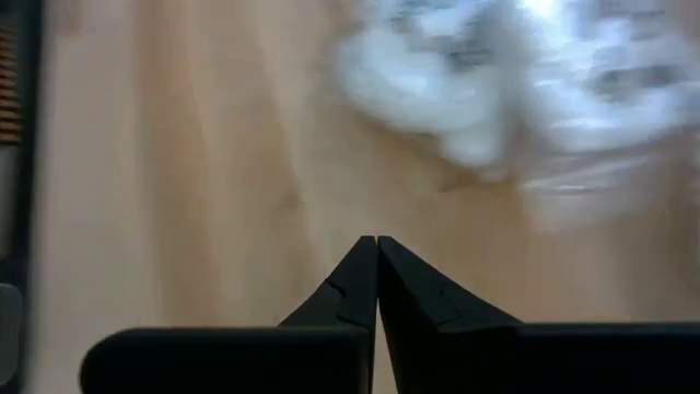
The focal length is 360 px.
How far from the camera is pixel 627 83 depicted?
0.111m

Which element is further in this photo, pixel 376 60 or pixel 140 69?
pixel 140 69

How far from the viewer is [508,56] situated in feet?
0.392

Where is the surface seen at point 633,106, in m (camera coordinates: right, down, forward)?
(0.091, -0.028, 0.112)

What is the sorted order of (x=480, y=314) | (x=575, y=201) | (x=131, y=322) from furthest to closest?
(x=131, y=322)
(x=575, y=201)
(x=480, y=314)

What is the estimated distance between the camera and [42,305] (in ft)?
0.553

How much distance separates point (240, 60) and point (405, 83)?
105mm

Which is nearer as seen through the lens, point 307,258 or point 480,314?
point 480,314

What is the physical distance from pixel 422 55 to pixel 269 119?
0.080 m

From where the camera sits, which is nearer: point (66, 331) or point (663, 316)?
point (663, 316)

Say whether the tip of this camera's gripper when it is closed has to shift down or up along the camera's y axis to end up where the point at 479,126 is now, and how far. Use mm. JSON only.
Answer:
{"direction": "up", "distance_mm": 43}

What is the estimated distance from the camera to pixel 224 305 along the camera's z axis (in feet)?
0.486

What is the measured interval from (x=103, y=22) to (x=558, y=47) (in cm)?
26.4

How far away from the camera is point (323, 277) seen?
14.3 centimetres

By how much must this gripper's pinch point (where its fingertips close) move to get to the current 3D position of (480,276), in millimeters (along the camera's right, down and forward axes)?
(38, 12, 21)

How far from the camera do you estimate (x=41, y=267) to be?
6.92 inches

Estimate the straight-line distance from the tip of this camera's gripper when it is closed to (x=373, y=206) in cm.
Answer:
4.2

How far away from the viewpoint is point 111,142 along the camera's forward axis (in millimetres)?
193

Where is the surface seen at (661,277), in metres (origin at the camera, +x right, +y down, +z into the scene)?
(0.105, 0.028, 0.118)

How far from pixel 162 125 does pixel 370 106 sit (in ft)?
0.388

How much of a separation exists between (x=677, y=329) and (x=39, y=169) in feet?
0.870

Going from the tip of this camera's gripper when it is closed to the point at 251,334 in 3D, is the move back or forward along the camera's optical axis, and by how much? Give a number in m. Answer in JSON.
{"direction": "back", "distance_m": 0.074}

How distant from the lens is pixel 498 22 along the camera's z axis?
12.2 cm

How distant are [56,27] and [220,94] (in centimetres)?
15.3

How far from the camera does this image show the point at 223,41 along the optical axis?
200 millimetres

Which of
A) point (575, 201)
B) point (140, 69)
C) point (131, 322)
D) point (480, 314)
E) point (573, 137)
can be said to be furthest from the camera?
point (140, 69)

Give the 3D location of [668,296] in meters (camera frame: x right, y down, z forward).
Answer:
(0.105, 0.033, 0.116)
